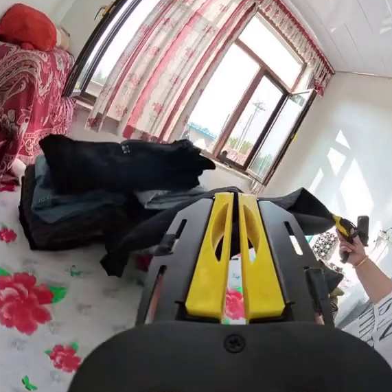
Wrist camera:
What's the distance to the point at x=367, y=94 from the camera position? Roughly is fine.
Approximately 1.9 m.
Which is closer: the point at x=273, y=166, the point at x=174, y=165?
The point at x=174, y=165.
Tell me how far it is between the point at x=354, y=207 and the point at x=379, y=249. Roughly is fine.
Approximately 0.7 m.
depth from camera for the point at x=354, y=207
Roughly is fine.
Approximately 2.0 m.
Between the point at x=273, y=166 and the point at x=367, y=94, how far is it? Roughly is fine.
Approximately 2.0 m.
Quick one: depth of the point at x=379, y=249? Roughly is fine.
Approximately 1.6 m.
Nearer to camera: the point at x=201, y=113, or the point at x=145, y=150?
The point at x=145, y=150.
